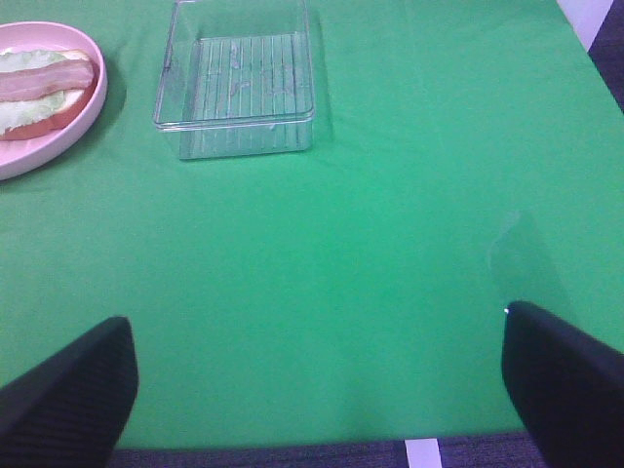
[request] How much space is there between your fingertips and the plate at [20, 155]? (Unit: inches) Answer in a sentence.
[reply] From the fingertips, the distance to the plate comes to 15.0 inches.
